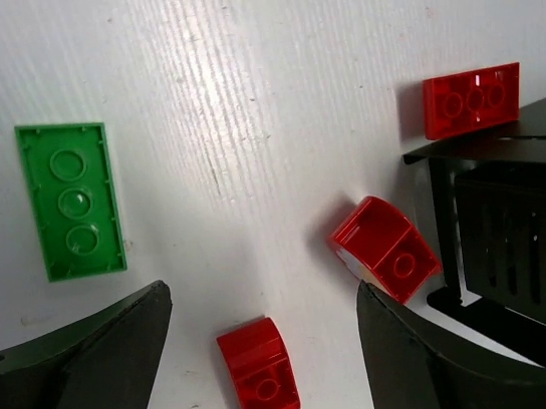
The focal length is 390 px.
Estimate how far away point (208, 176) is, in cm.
19.1
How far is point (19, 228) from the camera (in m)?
0.166
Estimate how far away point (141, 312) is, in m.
0.119
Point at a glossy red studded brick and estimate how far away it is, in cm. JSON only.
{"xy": [465, 102], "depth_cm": 21.2}
